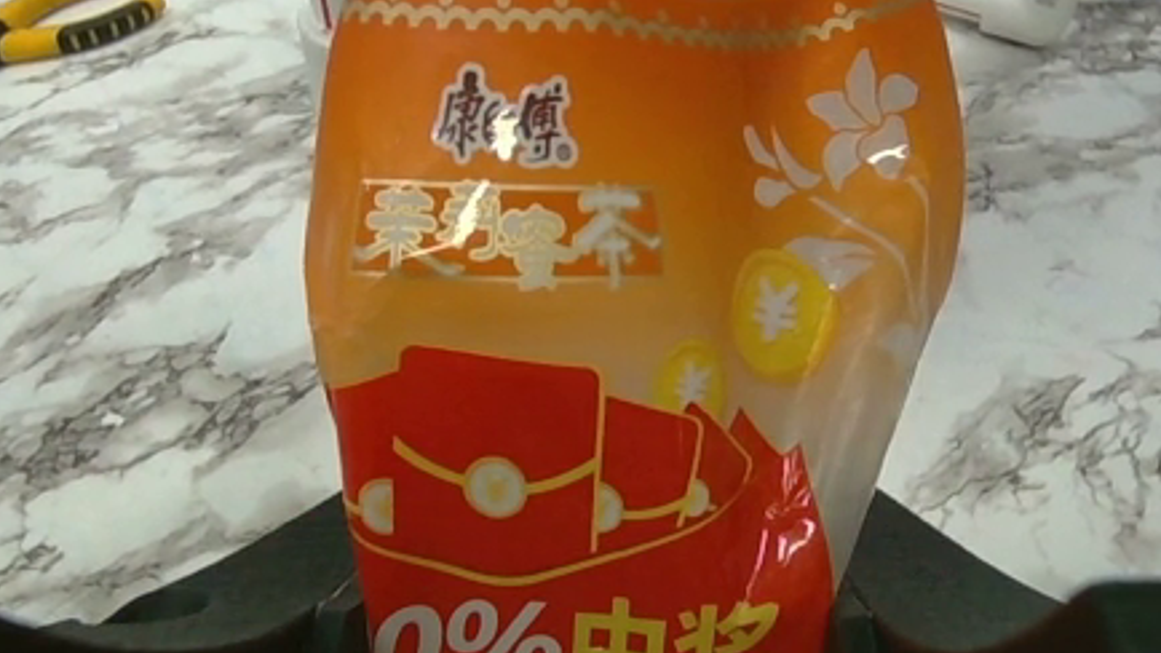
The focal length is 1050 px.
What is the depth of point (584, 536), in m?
0.074
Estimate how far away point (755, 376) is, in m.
0.077
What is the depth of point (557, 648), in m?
0.076
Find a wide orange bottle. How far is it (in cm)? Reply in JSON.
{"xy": [629, 239], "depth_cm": 7.4}
